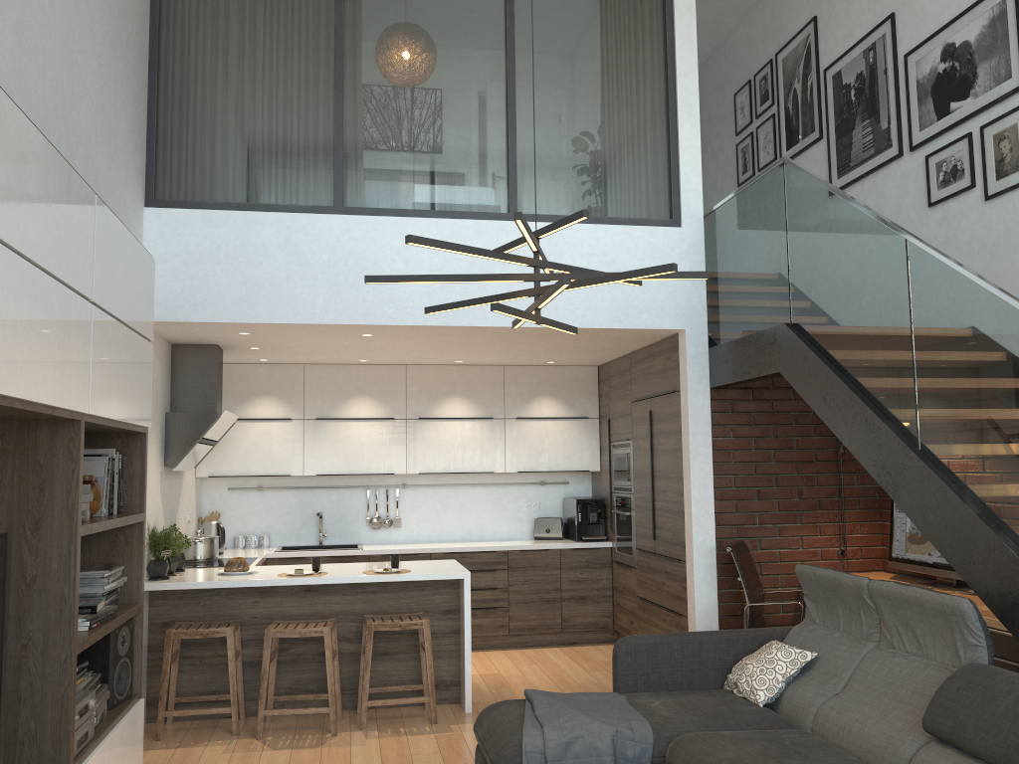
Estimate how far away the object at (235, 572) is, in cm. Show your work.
Opposite edges: (218, 572), (259, 571)
Real span ≈ 26.3 cm
Span in pixels = √((259 − 218)² + (572 − 571)²) = 41 px
Focal length ≈ 880 px
Distance = focal length × real span ÷ span in pixels = 880 × 26.3 ÷ 41 = 564.5 cm
